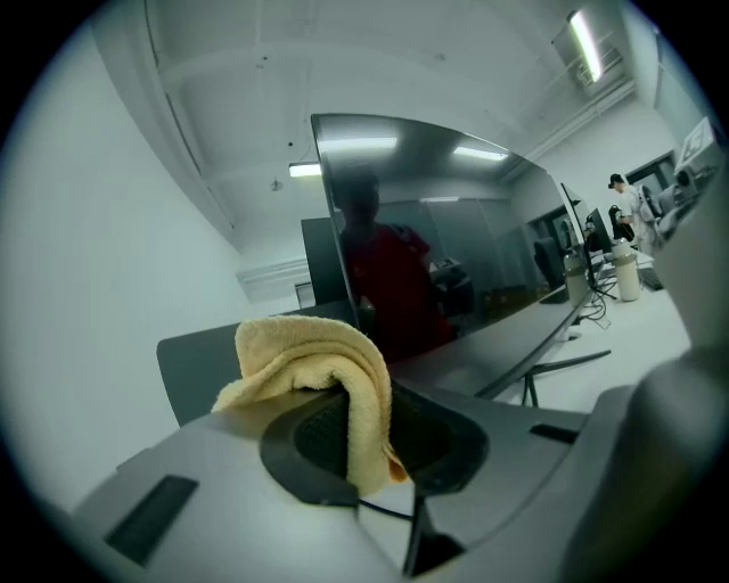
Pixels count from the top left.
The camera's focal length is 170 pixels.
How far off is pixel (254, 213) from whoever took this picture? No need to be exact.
113 inches
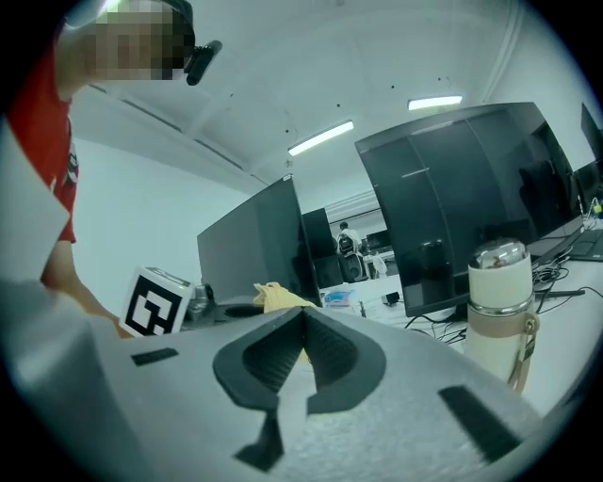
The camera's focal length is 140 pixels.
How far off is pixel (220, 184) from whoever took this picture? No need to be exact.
88 inches
